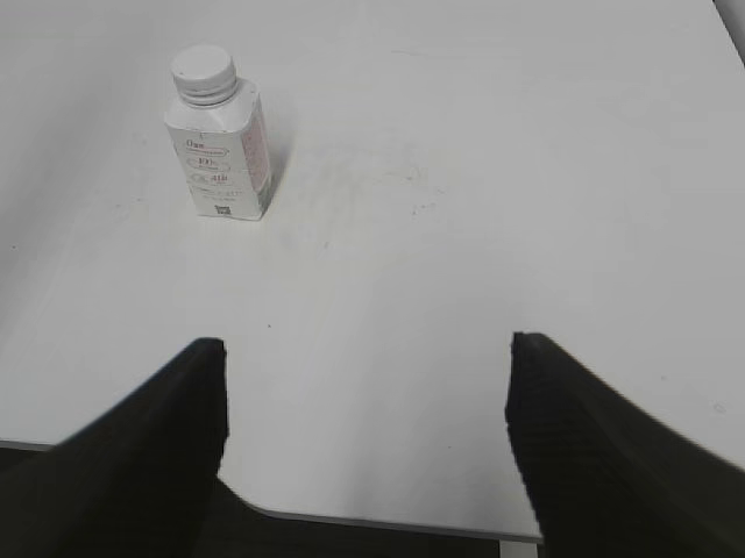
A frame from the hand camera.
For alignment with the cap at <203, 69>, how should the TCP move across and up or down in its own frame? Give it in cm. left 9.8 cm, up 3.2 cm
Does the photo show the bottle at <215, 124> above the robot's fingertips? yes
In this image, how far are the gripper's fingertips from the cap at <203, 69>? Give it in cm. 29.7 cm
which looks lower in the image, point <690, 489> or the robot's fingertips point <690, 489>
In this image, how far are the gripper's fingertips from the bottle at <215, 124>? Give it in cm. 29.4 cm
